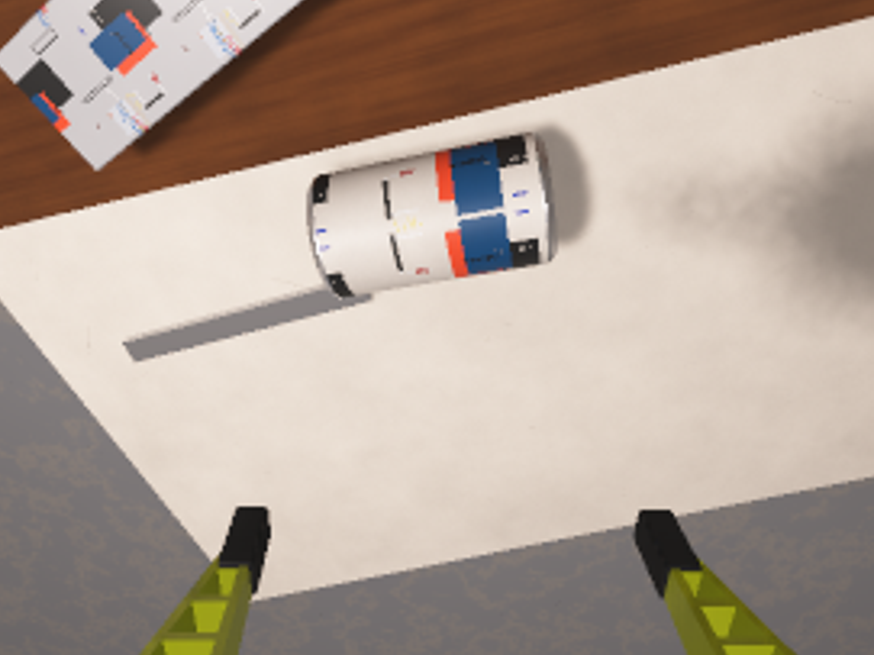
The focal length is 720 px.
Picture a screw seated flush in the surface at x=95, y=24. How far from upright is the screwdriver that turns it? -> 0°
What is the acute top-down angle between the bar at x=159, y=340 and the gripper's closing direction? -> 18°
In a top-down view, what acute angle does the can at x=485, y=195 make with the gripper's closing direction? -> 13°
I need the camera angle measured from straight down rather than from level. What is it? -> 32°
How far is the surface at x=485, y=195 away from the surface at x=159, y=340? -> 24 centimetres
